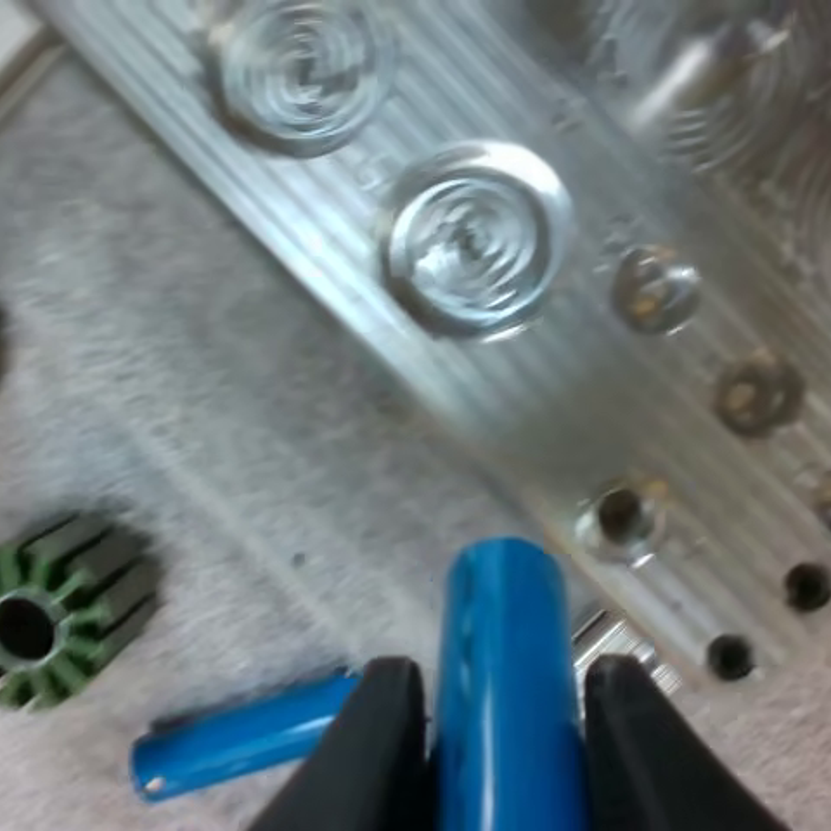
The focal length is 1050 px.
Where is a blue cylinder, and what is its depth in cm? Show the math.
Pixel: (246, 740)
Edge pixels: (239, 707), (258, 770)
Size in pixels = √((258 − 239)² + (770 − 707)²) = 66 px
Real size ≈ 1.7 cm
Depth = focal length × real size ÷ size in pixels = 1050 × 1.7 ÷ 66 = 27.0 cm
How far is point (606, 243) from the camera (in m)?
0.22
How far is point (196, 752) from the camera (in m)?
0.28
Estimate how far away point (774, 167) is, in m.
0.21
